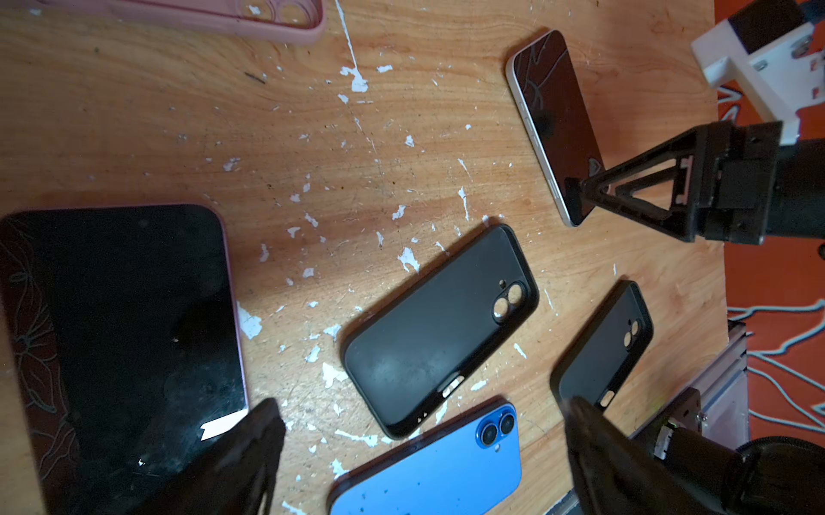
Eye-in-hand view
Which direction, left or right, do you sweep the phone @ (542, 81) to get it farther from the gripper, as the camera sees it?
=> Right
Would nudging the phone a little to the left in the camera's view make the gap between the phone and the gripper larger or smaller?
=> Smaller
